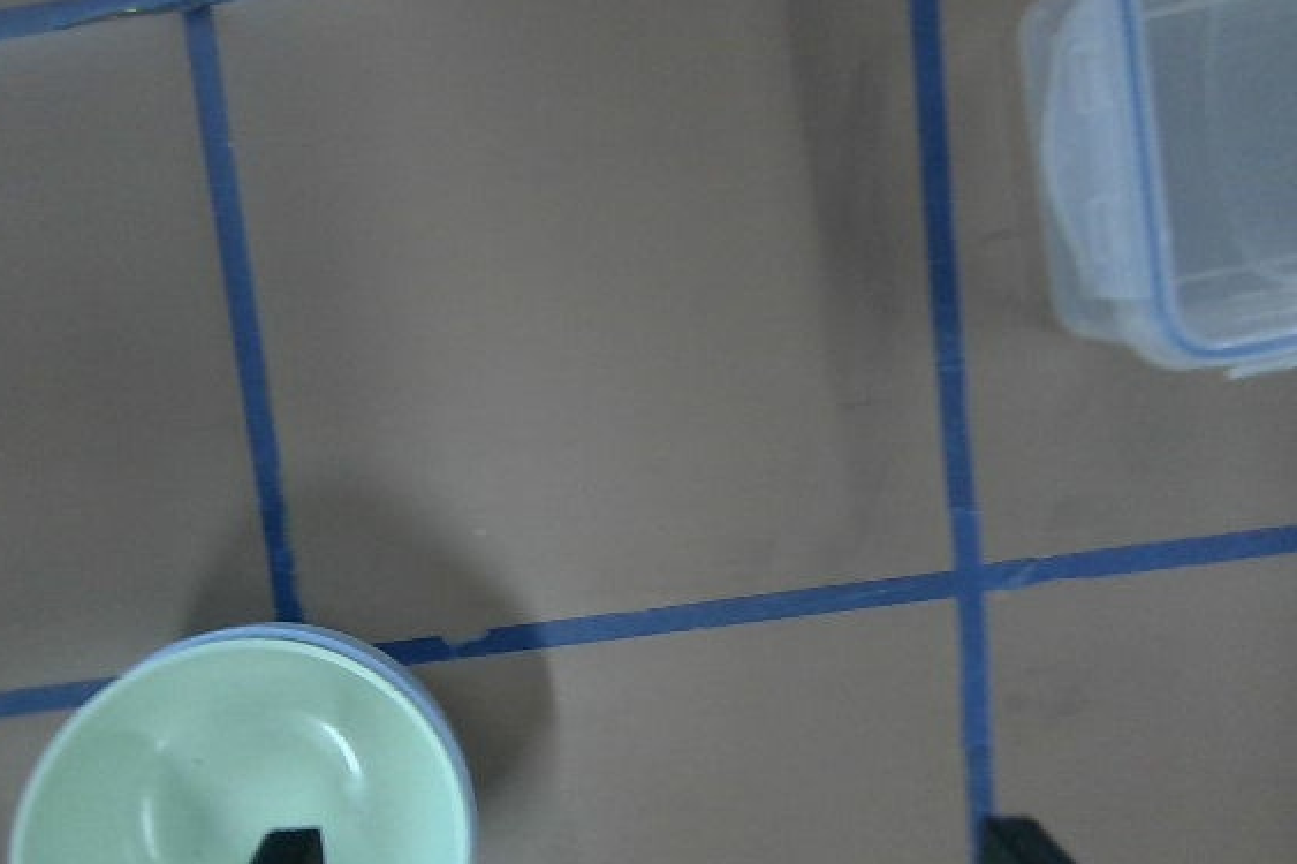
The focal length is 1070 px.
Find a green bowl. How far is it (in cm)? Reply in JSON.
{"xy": [249, 731], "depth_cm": 39.2}
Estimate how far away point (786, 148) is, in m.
0.369
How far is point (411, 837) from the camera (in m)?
0.381
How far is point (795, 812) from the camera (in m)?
0.401
